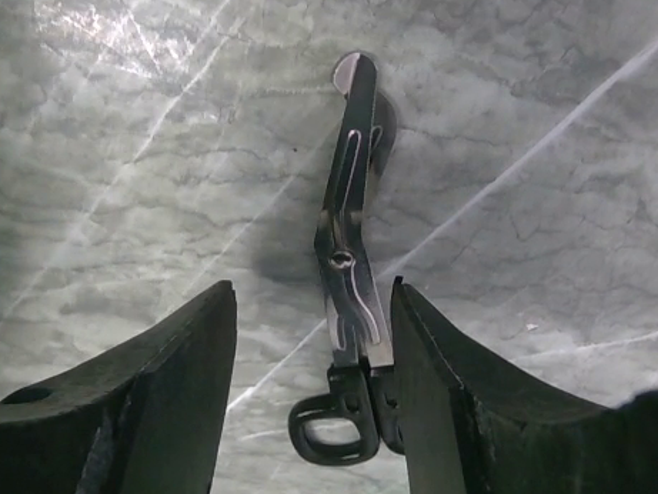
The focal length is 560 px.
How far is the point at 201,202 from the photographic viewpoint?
0.492ft

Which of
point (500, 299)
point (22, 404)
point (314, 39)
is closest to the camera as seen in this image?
point (22, 404)

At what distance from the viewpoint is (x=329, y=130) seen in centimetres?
13.8

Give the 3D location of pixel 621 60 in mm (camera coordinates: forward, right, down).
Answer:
(129, 69, -44)

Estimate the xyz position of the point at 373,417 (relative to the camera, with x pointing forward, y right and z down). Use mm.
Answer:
(192, 15, 58)

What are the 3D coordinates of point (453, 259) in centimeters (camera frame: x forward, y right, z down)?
(16.1, 3.5, 0.3)

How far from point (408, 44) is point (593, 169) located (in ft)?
0.20

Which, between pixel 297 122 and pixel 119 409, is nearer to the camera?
pixel 119 409

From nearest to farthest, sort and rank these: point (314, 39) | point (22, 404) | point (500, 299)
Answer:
1. point (22, 404)
2. point (314, 39)
3. point (500, 299)

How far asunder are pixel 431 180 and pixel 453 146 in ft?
0.04

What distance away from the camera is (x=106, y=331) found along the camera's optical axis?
0.579 ft

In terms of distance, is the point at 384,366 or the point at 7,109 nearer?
the point at 7,109

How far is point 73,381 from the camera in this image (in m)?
0.08

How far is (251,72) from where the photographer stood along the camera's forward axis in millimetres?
130

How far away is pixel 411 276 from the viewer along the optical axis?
0.16 m

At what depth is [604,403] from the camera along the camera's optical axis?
196 millimetres

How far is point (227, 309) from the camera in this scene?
0.14 m

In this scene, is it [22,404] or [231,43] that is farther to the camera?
[231,43]

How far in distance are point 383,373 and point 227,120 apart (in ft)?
0.31

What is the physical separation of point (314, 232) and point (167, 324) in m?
0.06

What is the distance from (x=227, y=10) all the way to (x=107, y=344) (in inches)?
4.39

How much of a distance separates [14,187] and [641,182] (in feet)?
0.55

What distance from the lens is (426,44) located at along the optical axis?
4.99 inches
